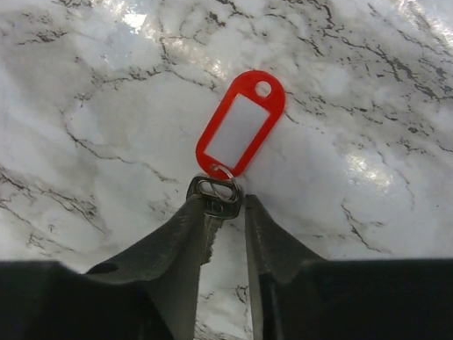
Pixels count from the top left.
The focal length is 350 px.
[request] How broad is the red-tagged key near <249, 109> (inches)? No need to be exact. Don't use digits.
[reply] one inch
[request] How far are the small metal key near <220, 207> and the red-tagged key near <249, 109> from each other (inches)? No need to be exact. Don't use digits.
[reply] two inches
